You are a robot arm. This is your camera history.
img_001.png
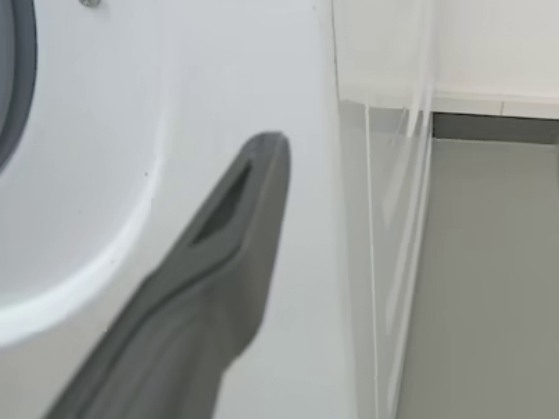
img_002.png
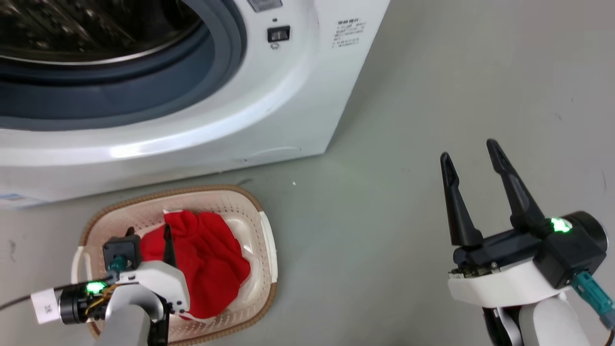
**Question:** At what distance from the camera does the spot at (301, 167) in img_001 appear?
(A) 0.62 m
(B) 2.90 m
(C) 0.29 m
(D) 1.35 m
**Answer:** (C) 0.29 m

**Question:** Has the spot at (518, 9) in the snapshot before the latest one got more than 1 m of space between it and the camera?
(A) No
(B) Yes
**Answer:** (A) No

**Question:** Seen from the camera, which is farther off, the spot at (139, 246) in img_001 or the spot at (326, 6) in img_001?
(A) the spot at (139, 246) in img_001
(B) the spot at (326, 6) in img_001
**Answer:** (A) the spot at (139, 246) in img_001

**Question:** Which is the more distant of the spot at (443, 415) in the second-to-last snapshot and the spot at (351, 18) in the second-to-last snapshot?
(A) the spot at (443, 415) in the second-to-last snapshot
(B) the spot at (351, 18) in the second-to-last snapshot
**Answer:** (A) the spot at (443, 415) in the second-to-last snapshot

